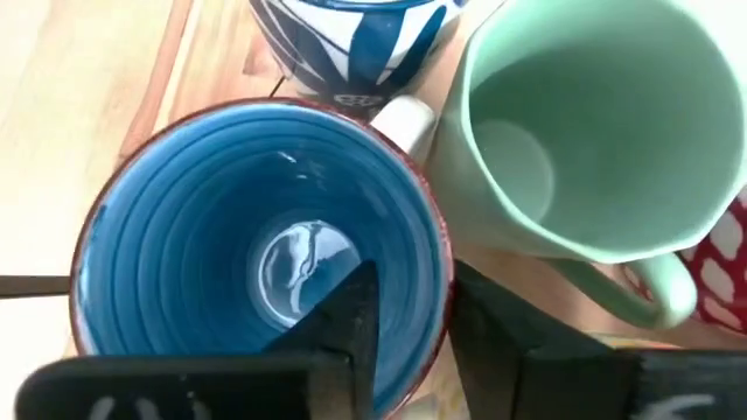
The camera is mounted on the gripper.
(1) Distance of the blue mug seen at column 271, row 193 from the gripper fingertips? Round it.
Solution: about 2 inches
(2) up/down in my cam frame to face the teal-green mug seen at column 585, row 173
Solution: up
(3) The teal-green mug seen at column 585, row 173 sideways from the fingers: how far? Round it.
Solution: 3 inches right
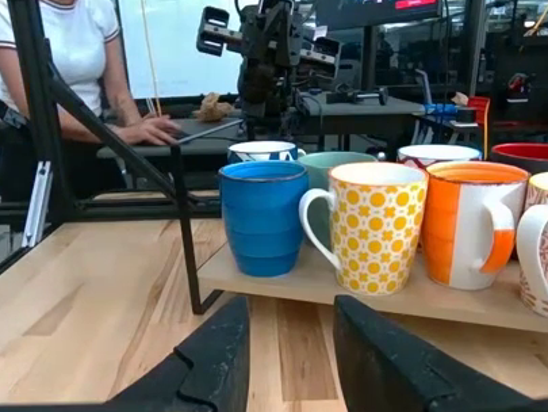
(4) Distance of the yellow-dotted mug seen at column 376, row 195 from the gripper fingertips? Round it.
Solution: about 10 inches
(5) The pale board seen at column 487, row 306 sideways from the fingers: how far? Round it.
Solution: 7 inches right
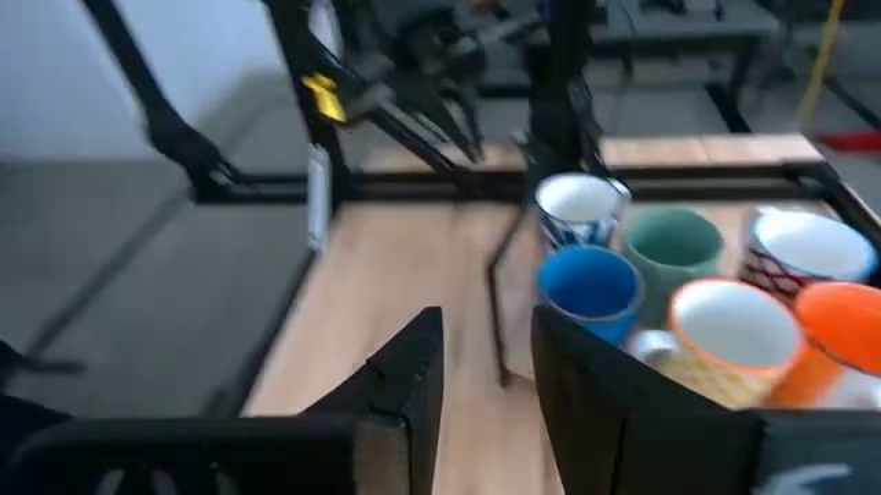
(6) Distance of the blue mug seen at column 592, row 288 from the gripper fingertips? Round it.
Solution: about 13 inches
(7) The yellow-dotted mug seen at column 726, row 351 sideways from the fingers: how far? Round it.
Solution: 8 inches right
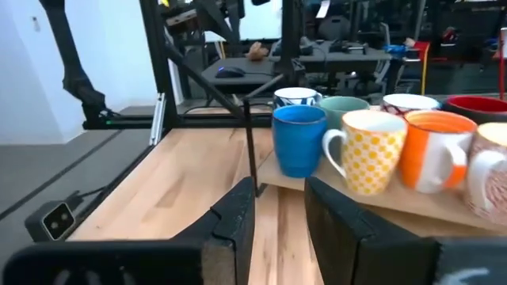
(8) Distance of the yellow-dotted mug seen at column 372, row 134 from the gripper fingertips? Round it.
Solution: about 10 inches
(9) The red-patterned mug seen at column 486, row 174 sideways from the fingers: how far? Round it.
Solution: 9 inches right
